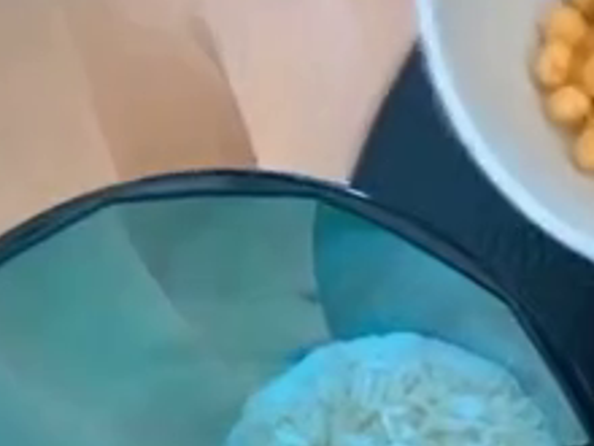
Relative to the camera, the spot at (384, 390) sits at a depth of 13 cm.
The depth of the spot at (176, 79) minus the depth of the spot at (468, 133) comes out to 12 cm.
From the spot at (44, 201) to the spot at (230, 139) it is 7 cm.
The distance between the lens and the spot at (49, 122) is 33 cm.
A straight line from the spot at (365, 401) to the spot at (49, 122) would be 22 cm long.
